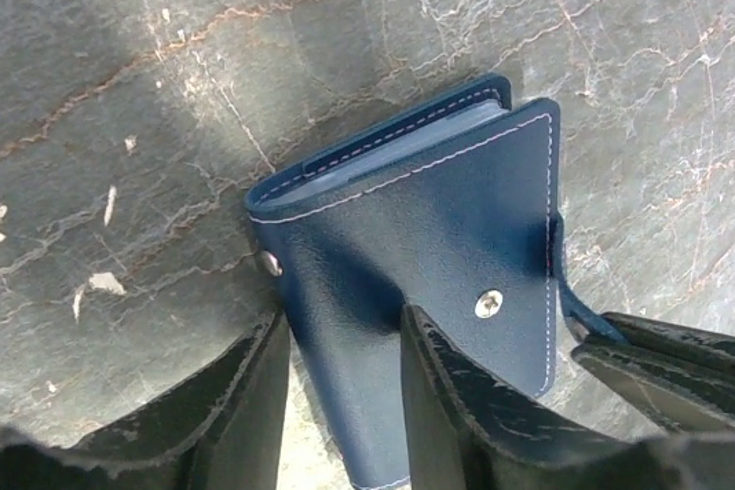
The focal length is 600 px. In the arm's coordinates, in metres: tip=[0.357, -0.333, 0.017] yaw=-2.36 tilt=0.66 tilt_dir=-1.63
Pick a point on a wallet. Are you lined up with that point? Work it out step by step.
Wallet: pixel (405, 219)
Where the gripper would land if it went straight down: (340, 319)
Gap right in the image ≈ 0.013 m
Gap up in the image ≈ 0.026 m
Image right, in the arm's axes = (cos(yaw), sin(yaw)) = (cos(-2.36), sin(-2.36)) = (-0.710, -0.704)
Image up, in the arm's axes = (-sin(yaw), cos(yaw)) = (0.704, -0.710)
Move = gap right × image right + gap up × image up = 0.013 × (-0.710, -0.704) + 0.026 × (0.704, -0.710) = (0.009, -0.028) m
Goal = tip + move = (0.357, -0.333) + (0.009, -0.028) = (0.366, -0.361) m
Distance to move = √(0.009² + (-0.028)²) = 0.029 m
Lined up (within 0.02 m)? 0.029 ≥ 0.02, so no
